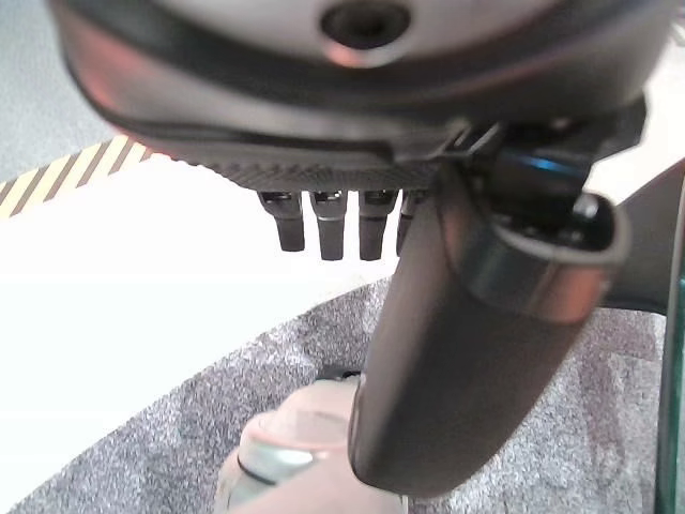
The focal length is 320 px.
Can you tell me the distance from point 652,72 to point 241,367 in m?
0.511

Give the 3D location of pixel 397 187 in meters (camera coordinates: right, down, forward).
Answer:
(0.010, -0.020, 0.079)

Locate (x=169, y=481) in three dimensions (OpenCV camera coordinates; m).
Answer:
(-0.249, 0.279, 0.431)

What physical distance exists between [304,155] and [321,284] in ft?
1.534

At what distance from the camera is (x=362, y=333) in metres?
0.502

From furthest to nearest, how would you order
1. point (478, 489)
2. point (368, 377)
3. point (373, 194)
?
point (478, 489)
point (373, 194)
point (368, 377)

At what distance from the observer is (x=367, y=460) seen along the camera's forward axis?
0.072m

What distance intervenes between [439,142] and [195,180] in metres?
0.612

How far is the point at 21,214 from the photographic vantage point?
1.765 ft

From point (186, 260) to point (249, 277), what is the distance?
0.107m

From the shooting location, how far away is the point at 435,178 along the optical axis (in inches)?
2.36

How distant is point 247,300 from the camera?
0.510m

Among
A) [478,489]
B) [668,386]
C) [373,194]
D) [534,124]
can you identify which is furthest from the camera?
[478,489]

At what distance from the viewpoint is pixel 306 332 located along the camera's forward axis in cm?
49.8

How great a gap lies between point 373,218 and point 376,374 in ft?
0.307

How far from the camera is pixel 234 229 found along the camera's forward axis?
54.5 cm

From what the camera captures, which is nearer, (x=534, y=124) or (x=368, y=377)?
(x=534, y=124)

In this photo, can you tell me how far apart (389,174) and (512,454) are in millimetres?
528

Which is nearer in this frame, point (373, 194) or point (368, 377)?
point (368, 377)

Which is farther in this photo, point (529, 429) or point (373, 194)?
point (529, 429)

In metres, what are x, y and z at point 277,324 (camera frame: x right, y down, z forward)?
(-0.123, 0.084, 0.500)

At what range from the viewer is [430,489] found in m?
0.073

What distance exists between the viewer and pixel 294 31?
0.044m
